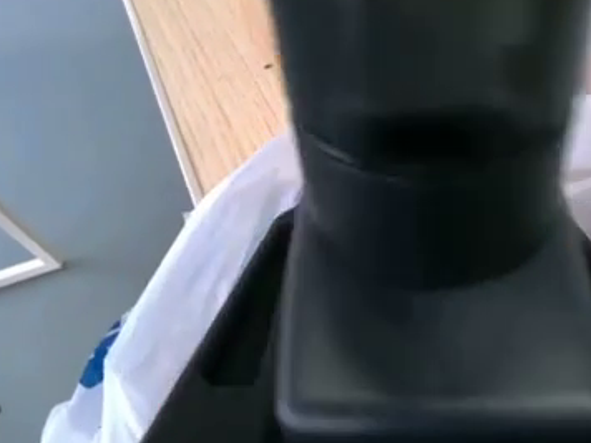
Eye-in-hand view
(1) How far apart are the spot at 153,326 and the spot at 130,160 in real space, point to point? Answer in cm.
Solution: approx. 158.9 cm
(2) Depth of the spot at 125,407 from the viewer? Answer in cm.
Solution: approx. 11.0 cm
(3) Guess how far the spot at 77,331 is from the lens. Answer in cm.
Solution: approx. 133.7 cm
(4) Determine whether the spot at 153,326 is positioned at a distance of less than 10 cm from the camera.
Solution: no
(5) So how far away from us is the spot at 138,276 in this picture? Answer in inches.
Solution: approx. 54.7 in
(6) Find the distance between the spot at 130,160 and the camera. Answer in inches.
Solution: approx. 64.5 in
